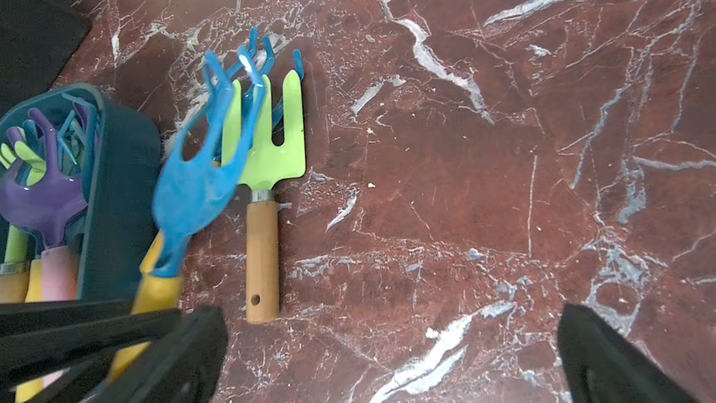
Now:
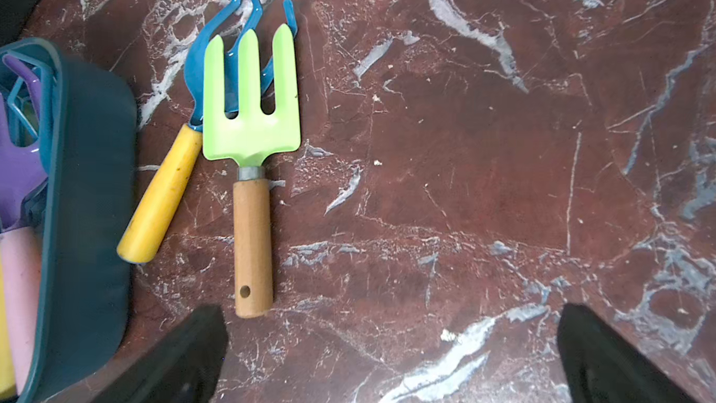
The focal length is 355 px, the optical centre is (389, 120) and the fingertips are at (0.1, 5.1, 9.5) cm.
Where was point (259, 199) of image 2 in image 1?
[269, 218]
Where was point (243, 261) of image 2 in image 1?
[254, 272]
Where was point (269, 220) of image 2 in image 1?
[277, 238]
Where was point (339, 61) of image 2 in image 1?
[339, 100]
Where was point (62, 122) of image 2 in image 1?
[102, 153]
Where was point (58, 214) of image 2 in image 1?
[94, 232]
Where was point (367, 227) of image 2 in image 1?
[362, 241]
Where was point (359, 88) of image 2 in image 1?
[355, 123]
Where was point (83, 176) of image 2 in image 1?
[116, 200]
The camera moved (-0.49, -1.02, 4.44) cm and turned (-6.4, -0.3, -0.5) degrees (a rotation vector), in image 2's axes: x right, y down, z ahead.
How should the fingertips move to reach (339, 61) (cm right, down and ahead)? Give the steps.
In image 1: (339, 100)
Lens distortion: small
With the camera's turn undone = (339, 100) rotated by (6.4, 0.3, 0.5) degrees = (341, 59)
Disparity in x = 341 - 339 = 2 px, too small to triangulate
Estimated depth ≈ 25.3 cm
Right of the camera ≈ -3.6 cm
Down from the camera ≈ -3.9 cm
Offset = (right, down, depth) - fingertips = (-3.6, -3.9, 25.3) - (0.1, 5.1, 9.5) = (-3.7, -9.0, 15.8) cm
Between the fingers? no
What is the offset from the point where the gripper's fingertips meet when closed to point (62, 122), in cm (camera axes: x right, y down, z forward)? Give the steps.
In image 1: (102, 153)
Lens distortion: small
With the camera's turn undone = (102, 153) rotated by (6.4, 0.3, 0.5) degrees = (106, 111)
Disparity in x = 106 - 62 = 44 px
Pixels from centre = 106 - 389 = -283 px
Depth = (focal length · move right - pixels from centre · move ahead) / disparity = (355 · (-0.49) - (-283) · 4.44) / 44 = (-173.95 - (-1256.52)) / 44 = 1082.57 / 44 = 24.6 cm
Right of the camera = (x - centre x) · depth / focal length = (62 - 389) · 24.6 / 355 = -22.7 cm
Down from the camera = (y - centre y) · depth / focal length = (122 - 120) · 24.6 / 355 = 0.1 cm
Offset = (right, down, depth) - fingertips = (-22.7, 0.1, 24.6) - (0.1, 5.1, 9.5) = (-22.8, -5.0, 15.1) cm
Between the fingers? no
